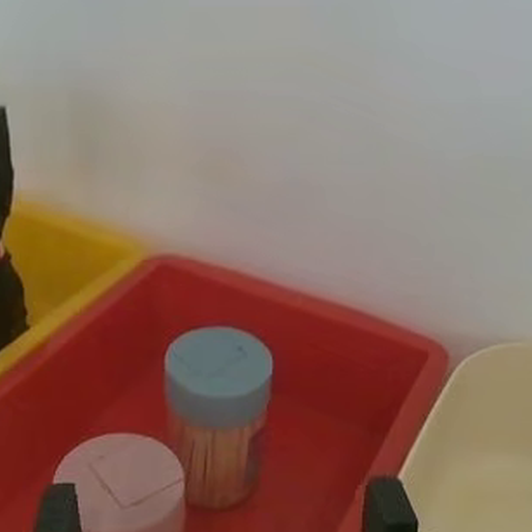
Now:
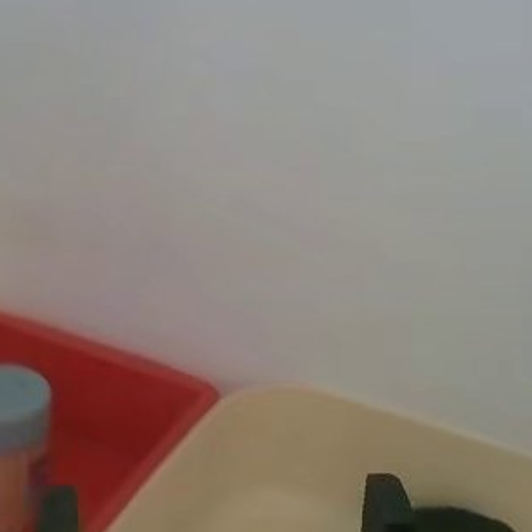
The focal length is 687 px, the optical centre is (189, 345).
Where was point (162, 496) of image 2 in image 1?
[410, 480]
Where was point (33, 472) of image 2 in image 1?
[253, 444]
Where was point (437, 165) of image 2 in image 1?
out of view
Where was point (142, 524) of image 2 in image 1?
hidden
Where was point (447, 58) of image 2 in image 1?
out of view
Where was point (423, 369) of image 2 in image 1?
out of view
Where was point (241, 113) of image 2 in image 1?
[504, 22]
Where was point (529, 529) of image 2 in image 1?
out of view
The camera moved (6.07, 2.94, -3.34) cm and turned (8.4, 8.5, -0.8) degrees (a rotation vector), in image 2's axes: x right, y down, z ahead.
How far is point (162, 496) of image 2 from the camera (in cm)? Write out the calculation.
Match in image 1: (410, 480)
Lens distortion: small
Corrected for the turn = (410, 480) rotated by (-8.4, -8.5, 0.8) degrees = (306, 584)
Parallax in x = 306 − 162 = 144 px
Pixels from centre = 306 − 189 = 117 px
Depth = (focal length × move right − pixels from centre × move ahead) ÷ parallax = (687 × 6.07 − 117 × (-3.34)) ÷ 144 = (4170.09 − (-390.78)) ÷ 144 = 4560.87 ÷ 144 = 31.7 cm
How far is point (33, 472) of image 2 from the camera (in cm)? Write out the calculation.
Match in image 1: (253, 444)
Lens distortion: small
Corrected for the turn = (253, 444) rotated by (-8.4, -8.5, 0.8) degrees = (149, 550)
Parallax in x = 149 − 33 = 116 px
Pixels from centre = 149 − 189 = -40 px
Depth = (focal length × move right − pixels from centre × move ahead) ÷ parallax = (687 × 6.07 − (-40) × (-3.34)) ÷ 116 = (4170.09 − 133.6) ÷ 116 = 4036.49 ÷ 116 = 34.8 cm
